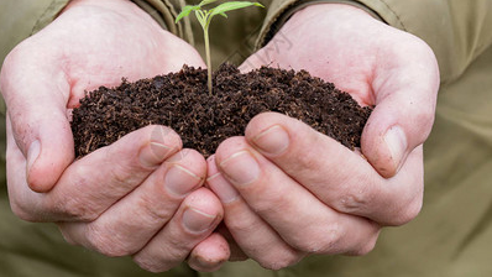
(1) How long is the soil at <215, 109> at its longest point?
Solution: Approximately 5.3 in
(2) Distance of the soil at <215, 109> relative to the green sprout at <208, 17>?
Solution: Approximately 2.4 in
